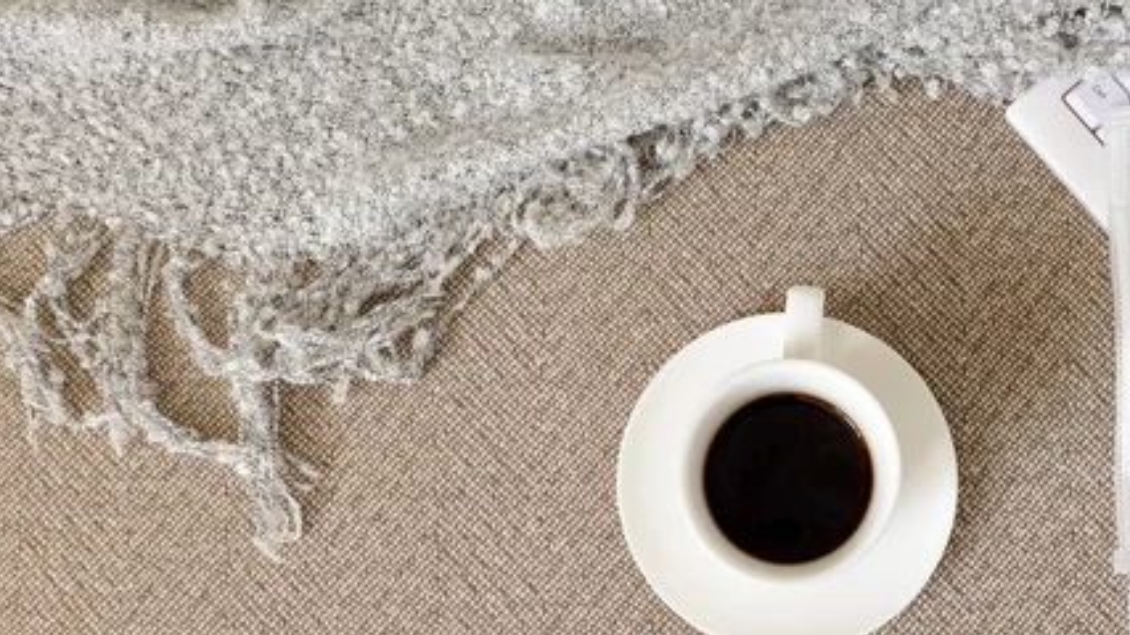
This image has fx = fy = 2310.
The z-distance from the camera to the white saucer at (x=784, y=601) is 83.5 centimeters.
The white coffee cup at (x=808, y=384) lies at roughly 81.5 centimeters from the camera.
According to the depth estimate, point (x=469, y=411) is 88.8 centimeters from the camera.
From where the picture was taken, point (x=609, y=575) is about 87.4 centimeters away.
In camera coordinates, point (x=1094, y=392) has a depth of 86.1 centimeters.
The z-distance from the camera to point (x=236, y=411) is 89.7 centimeters.
